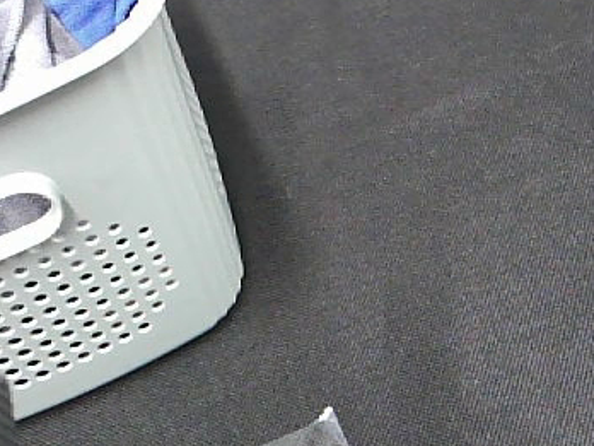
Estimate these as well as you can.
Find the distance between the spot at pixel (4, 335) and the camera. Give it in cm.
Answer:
37.2 centimeters
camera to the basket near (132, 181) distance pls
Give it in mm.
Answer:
341 millimeters
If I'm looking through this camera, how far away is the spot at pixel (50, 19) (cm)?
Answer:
44.1 centimeters
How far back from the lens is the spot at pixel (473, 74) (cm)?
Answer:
53.3 centimeters
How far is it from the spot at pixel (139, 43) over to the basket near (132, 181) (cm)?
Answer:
6.3 centimeters
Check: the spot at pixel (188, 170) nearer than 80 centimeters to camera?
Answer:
yes
